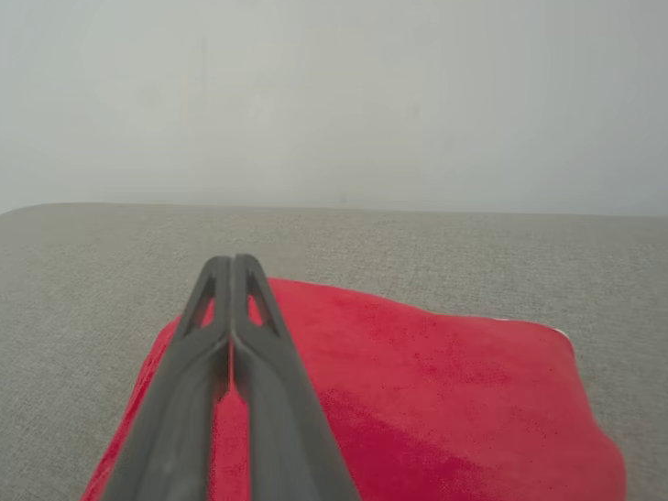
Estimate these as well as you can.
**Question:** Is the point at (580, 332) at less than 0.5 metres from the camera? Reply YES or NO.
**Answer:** YES

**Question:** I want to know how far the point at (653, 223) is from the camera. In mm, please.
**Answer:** Somewhere near 333 millimetres.

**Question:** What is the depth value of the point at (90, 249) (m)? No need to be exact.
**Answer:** Its depth is about 0.42 metres.

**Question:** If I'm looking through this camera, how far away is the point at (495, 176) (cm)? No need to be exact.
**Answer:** The camera is 50 centimetres from the point at (495, 176).

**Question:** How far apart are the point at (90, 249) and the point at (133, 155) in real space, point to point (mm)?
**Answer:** 246 millimetres or so.

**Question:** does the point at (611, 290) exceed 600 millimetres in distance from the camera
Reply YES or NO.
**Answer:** NO

